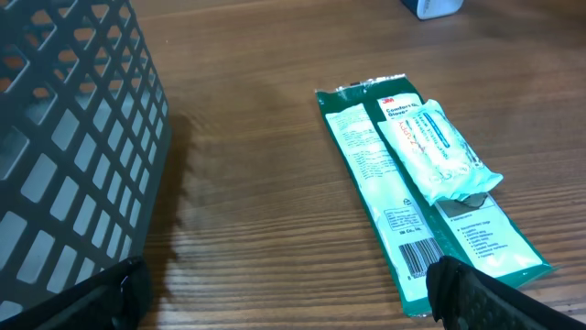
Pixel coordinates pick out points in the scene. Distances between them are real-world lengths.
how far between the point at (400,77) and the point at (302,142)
178 millimeters
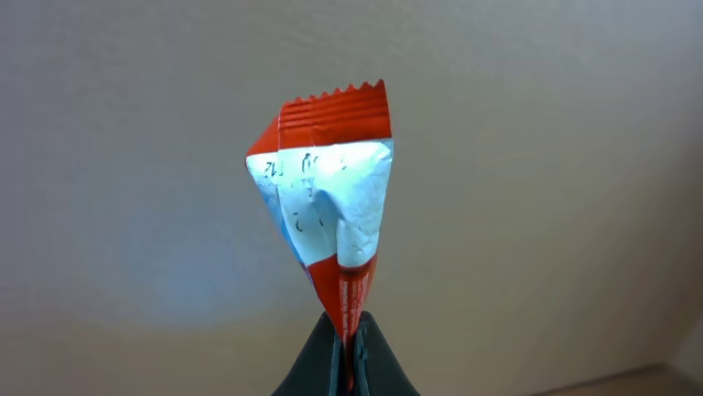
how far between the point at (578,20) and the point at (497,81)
76 millimeters
